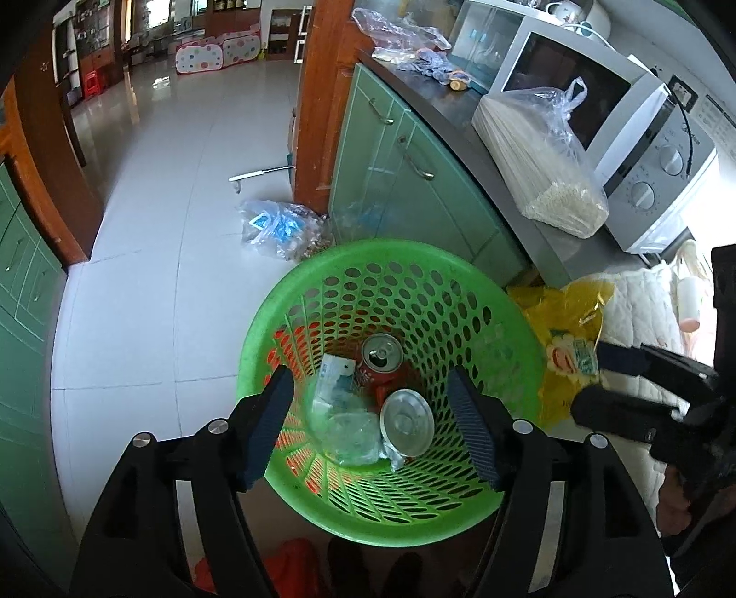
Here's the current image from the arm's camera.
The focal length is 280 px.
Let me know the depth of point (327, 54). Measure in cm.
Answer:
58.2
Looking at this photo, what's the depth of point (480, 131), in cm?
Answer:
32.8
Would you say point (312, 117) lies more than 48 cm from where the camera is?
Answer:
Yes.
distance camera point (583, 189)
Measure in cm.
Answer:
21.9
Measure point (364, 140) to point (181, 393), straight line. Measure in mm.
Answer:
934
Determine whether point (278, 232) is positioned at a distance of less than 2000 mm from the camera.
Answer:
Yes.
